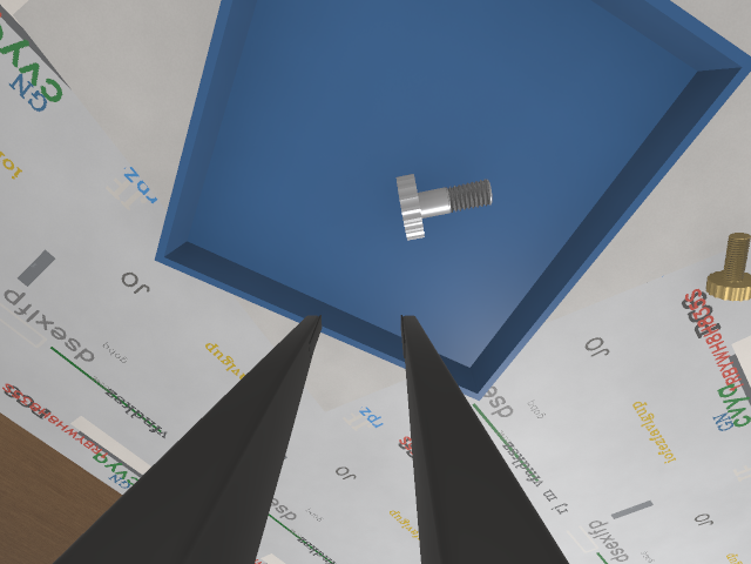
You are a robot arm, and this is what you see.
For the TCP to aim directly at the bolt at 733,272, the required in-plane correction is 18.1 cm right and 1.4 cm up.
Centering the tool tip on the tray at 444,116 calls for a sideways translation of 3.6 cm right.
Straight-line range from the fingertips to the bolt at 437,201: 6.2 cm.
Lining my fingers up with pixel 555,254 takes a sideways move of 9.8 cm right.
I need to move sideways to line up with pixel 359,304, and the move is 0.4 cm left.
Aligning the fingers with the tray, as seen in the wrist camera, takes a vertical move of 8.4 cm up.
